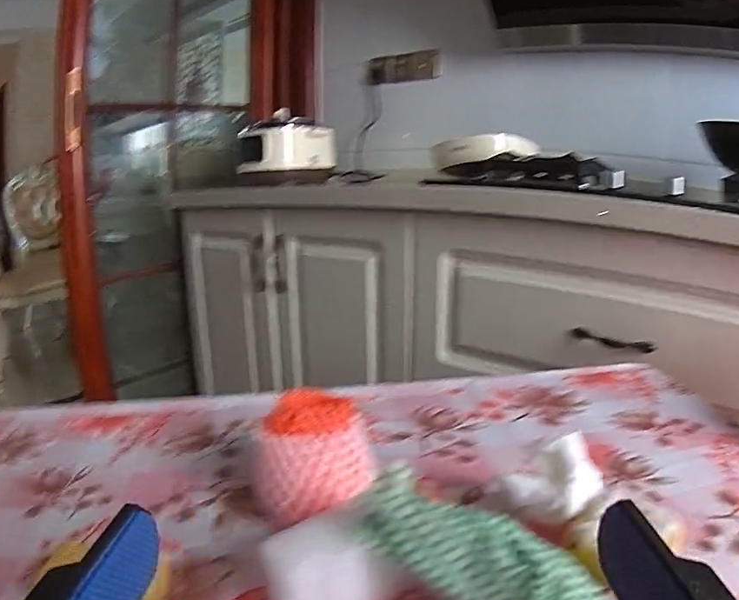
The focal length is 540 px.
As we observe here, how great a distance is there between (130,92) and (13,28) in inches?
152.03

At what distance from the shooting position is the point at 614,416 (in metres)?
0.473

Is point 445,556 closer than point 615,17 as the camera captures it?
Yes

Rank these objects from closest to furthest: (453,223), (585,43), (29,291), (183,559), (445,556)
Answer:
(445,556) → (183,559) → (453,223) → (585,43) → (29,291)

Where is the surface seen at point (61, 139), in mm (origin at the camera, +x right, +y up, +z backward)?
(-821, 451, -1228)

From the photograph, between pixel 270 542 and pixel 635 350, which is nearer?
pixel 270 542

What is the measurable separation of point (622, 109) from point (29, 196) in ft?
11.459

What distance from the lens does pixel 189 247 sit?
1.413 m

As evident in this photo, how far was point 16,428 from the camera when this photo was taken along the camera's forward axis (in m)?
0.449

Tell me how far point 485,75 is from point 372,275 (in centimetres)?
74.9

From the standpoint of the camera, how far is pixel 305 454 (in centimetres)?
31.4

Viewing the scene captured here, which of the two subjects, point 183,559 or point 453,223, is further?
point 453,223

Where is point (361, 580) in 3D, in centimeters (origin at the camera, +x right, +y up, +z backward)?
(-0.4, -13.2, -22.9)

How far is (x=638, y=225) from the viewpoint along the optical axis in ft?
2.172

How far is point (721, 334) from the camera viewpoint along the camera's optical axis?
62.9cm

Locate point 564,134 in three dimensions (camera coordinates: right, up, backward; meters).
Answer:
(0.492, 0.432, -1.266)

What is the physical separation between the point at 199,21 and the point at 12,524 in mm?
1659

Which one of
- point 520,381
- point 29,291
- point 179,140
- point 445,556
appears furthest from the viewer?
point 29,291

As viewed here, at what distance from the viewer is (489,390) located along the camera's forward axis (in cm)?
53.6

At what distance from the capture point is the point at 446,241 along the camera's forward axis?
89.8cm

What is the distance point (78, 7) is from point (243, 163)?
68.3 centimetres

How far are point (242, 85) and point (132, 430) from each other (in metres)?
1.535

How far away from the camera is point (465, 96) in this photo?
1.425 metres
